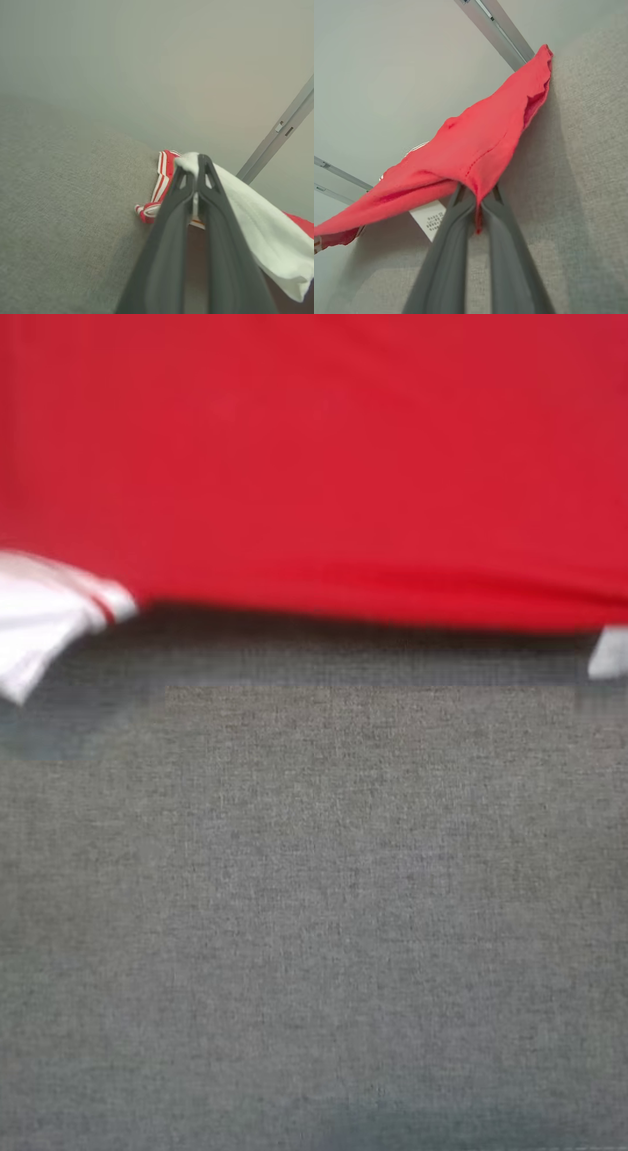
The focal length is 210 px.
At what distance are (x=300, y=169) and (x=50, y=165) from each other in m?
0.75

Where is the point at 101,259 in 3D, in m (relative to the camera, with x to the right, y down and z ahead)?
(-0.050, 0.095, 0.208)

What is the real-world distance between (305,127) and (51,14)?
81.9 cm

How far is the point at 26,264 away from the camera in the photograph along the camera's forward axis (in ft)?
0.60

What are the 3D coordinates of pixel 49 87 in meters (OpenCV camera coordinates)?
(-0.326, -0.216, 0.691)

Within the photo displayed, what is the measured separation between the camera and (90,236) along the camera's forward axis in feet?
0.73

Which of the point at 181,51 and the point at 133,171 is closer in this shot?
the point at 133,171

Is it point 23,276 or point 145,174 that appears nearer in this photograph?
point 23,276

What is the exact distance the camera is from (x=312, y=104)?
586mm

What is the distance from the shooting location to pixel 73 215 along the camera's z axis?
23.6 cm

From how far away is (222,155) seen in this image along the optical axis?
699 mm

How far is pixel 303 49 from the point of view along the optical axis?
52.6 cm

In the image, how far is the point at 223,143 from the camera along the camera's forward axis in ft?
2.23

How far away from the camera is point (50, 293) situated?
172mm

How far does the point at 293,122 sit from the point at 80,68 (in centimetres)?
67.6

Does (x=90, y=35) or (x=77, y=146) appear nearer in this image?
(x=77, y=146)

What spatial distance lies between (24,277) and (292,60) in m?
0.71

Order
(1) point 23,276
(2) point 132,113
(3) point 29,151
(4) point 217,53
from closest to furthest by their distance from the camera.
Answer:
(1) point 23,276, (3) point 29,151, (4) point 217,53, (2) point 132,113

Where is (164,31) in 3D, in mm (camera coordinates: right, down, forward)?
(19, -345, 570)

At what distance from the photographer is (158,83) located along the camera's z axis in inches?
24.93

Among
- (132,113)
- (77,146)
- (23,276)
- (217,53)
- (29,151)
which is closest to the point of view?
(23,276)

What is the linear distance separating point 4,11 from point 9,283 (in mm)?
736

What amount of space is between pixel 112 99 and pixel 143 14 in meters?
0.25
